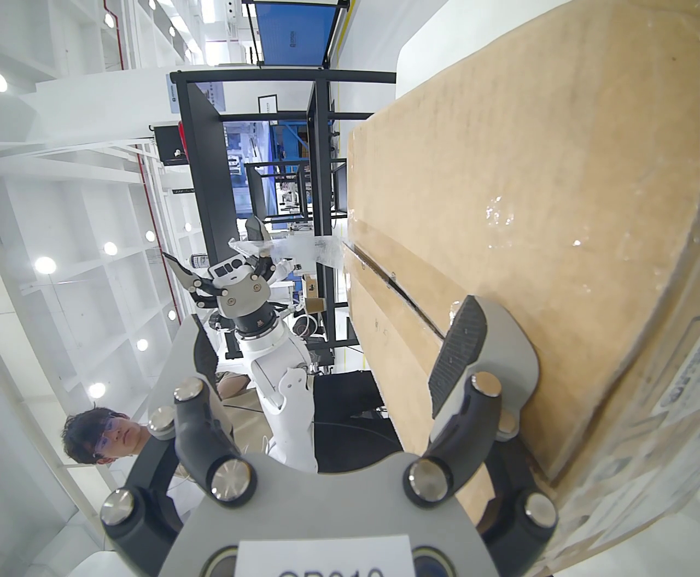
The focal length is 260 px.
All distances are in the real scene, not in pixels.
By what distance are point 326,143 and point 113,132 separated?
3497 mm

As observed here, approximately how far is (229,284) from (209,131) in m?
0.626

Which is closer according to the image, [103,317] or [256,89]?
[256,89]

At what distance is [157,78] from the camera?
2.535 meters

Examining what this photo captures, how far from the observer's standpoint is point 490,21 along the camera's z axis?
0.878 ft

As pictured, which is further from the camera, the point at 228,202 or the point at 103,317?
the point at 103,317

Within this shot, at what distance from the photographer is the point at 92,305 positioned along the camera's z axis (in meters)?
3.636

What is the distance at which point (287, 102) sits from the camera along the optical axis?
2.605 meters

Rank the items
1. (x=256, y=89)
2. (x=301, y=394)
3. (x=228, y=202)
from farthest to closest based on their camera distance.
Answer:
(x=256, y=89), (x=228, y=202), (x=301, y=394)

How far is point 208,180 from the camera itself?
27.93 inches

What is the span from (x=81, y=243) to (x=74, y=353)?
4.907ft

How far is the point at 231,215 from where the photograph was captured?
877mm

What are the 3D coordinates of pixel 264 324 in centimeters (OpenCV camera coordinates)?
(-11.2, 5.9, 38.1)

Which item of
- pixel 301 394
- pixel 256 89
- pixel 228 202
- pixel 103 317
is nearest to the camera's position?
pixel 301 394

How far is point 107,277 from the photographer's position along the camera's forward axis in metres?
3.938

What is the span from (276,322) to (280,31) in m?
2.774

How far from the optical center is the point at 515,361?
0.271 ft

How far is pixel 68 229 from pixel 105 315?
1.294 meters

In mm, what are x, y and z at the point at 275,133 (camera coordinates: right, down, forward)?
(-635, -1417, 2470)

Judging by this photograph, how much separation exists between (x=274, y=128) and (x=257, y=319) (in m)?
2.624

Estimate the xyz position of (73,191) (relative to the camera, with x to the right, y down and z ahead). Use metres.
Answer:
(-3.738, -1.292, 3.466)

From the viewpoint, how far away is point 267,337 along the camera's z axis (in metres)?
0.383
